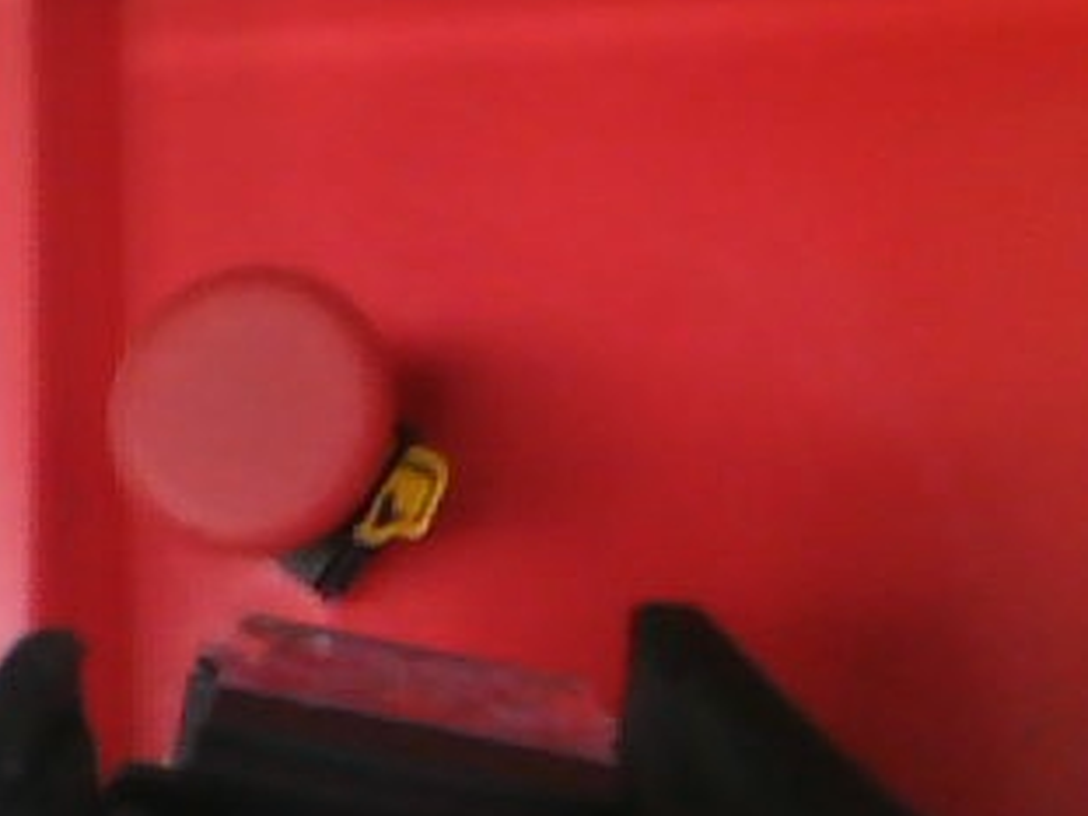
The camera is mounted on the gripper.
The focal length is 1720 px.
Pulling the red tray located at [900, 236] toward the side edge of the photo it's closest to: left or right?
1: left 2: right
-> 2
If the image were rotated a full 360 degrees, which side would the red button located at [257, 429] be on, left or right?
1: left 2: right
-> 1
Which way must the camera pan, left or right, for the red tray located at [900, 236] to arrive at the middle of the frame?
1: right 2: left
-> 1
